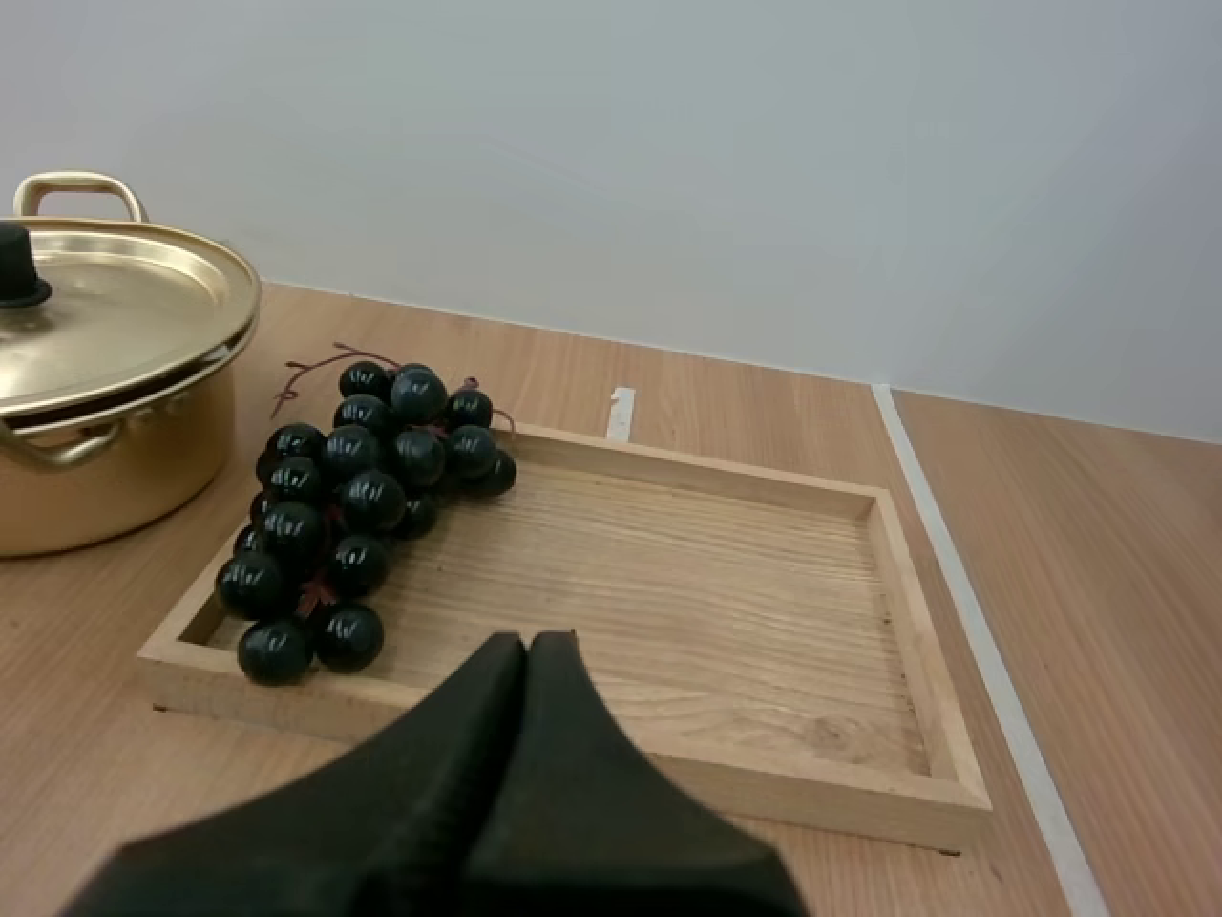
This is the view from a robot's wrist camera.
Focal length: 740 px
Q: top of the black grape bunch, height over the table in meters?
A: 0.07
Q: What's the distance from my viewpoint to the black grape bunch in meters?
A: 0.24
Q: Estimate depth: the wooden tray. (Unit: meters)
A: 0.28
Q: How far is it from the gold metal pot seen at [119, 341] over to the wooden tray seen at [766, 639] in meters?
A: 0.26
